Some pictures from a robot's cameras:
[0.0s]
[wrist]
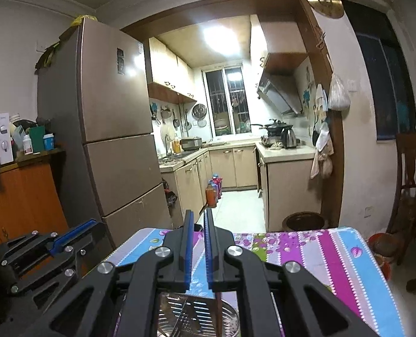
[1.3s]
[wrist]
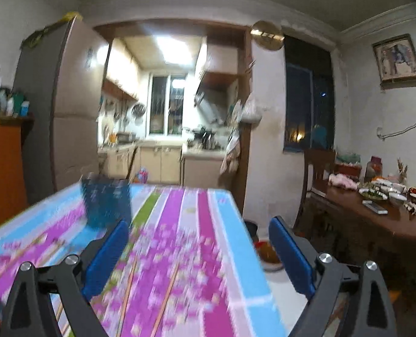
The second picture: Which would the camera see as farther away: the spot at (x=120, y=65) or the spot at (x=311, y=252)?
The spot at (x=120, y=65)
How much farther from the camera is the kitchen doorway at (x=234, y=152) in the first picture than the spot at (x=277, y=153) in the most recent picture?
50.4 inches
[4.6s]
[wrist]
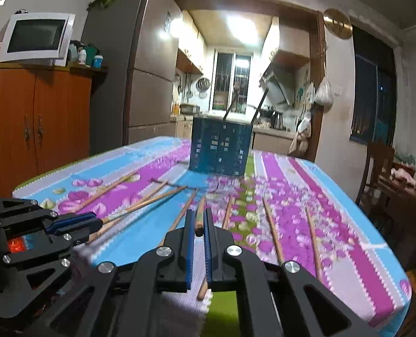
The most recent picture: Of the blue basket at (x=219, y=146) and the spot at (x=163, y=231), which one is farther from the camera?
The blue basket at (x=219, y=146)
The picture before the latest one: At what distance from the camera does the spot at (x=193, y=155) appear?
About 73.3 inches
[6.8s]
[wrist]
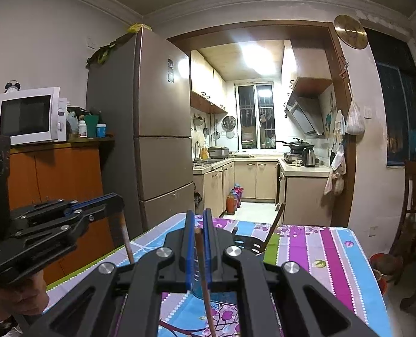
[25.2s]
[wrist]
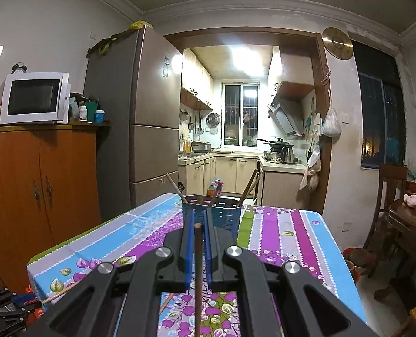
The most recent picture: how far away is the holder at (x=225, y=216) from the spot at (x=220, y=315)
About 9.0 inches
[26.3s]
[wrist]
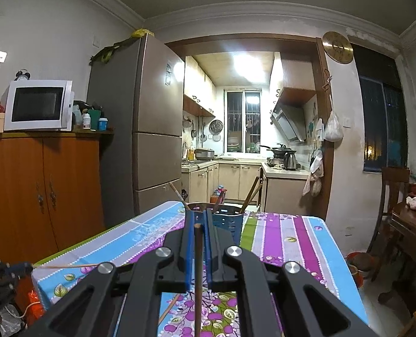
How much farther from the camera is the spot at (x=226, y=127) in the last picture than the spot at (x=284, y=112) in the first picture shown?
59.6 inches
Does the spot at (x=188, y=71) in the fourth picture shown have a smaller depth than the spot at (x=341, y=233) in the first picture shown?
No
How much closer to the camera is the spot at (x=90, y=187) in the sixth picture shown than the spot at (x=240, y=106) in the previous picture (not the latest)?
106.1 inches
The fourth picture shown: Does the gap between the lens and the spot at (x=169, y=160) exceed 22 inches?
Yes
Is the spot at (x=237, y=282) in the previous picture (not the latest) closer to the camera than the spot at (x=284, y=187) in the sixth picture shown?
Yes
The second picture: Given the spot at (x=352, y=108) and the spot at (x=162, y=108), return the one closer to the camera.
The spot at (x=352, y=108)
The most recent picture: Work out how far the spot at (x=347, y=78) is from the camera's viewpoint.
About 47.3 inches
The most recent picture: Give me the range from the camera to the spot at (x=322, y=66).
About 49.4 inches
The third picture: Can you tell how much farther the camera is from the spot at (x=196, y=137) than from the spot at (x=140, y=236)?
About 9.5 inches
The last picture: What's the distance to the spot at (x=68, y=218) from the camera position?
About 31.1 inches
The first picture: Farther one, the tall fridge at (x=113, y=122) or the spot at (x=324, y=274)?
The tall fridge at (x=113, y=122)
